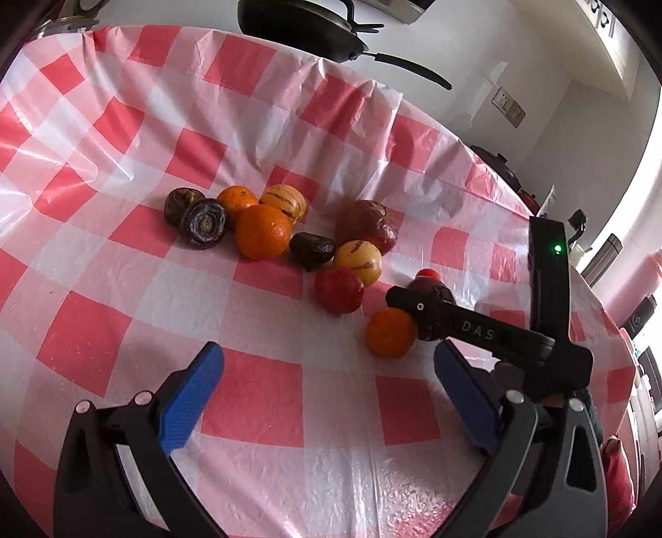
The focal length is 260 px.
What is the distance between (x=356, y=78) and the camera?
19.2 cm

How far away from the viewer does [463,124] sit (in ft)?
2.373

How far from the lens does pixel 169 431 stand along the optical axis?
0.057 meters

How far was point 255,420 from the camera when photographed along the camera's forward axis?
118 millimetres

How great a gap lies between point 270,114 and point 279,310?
18.7 cm

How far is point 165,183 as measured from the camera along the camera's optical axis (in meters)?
0.213

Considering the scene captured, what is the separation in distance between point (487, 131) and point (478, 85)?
0.628 ft

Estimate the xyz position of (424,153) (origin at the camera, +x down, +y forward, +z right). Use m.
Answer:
(-0.132, 0.248, 0.104)

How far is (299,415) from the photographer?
0.132 meters

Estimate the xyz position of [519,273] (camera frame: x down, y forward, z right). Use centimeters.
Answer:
(0.2, 34.0, 31.4)

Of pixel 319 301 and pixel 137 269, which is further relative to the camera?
pixel 319 301

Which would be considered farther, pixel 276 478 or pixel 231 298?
pixel 231 298

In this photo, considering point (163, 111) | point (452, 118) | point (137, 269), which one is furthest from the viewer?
point (452, 118)

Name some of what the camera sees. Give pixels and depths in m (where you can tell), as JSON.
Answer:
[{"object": "black frying pan", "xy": [306, 25]}, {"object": "red fruit", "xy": [339, 289], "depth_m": 0.190}]

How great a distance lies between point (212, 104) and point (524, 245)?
490 mm

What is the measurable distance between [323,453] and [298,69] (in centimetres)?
30.2

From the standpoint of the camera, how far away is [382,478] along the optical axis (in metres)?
0.118

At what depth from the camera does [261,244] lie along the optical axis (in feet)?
0.619
